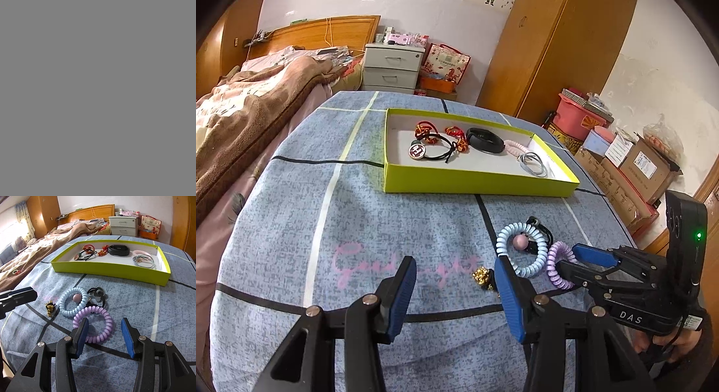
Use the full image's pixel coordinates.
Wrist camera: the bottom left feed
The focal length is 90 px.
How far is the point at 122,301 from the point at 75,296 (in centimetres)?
7.7

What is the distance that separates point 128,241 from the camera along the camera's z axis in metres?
0.241

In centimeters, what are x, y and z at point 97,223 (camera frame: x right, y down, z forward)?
(-3.7, -114.0, 119.6)

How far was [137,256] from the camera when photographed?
0.661 feet

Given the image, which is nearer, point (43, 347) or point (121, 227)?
point (43, 347)

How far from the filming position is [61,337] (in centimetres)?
11.5

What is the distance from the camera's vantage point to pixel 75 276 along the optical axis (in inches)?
8.12

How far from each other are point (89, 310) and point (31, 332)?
4.56 inches

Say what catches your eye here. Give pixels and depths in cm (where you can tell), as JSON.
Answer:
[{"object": "lime-green tray", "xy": [108, 270], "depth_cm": 17.2}, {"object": "purple coil tie", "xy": [98, 324]}, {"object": "black band", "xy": [119, 250]}, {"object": "light blue coil tie", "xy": [73, 303]}]

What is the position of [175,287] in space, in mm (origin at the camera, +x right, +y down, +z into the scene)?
(157, -15, 140)

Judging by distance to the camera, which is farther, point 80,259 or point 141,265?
point 80,259

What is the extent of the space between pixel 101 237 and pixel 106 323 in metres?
0.408

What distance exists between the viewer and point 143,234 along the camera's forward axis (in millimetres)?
1142

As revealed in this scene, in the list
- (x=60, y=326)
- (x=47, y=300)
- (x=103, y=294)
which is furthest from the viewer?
(x=47, y=300)

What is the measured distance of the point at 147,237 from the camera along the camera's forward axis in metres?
1.158

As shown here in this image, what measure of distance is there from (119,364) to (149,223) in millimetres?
1707

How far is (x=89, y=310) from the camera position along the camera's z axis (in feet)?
0.422

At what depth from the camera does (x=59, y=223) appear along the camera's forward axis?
1.671 m
